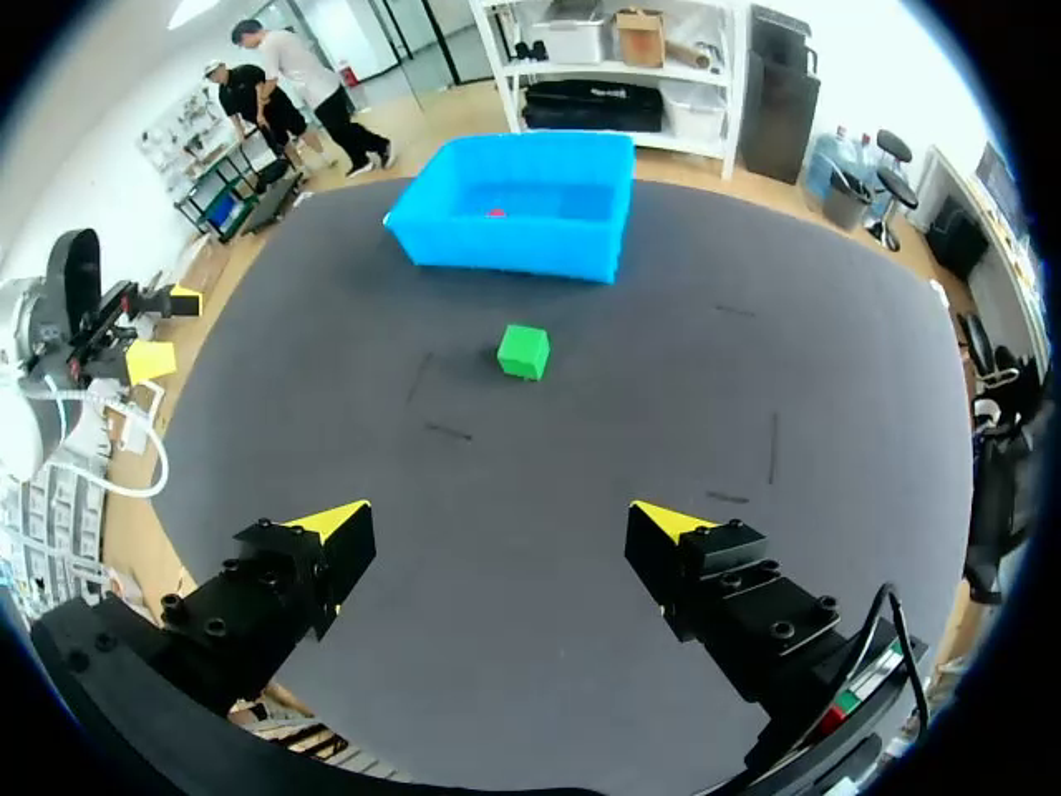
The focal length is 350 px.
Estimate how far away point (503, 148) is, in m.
0.344
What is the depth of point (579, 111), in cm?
130.5
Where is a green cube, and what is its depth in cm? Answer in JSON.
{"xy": [526, 349], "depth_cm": 26.0}
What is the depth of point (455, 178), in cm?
38.1
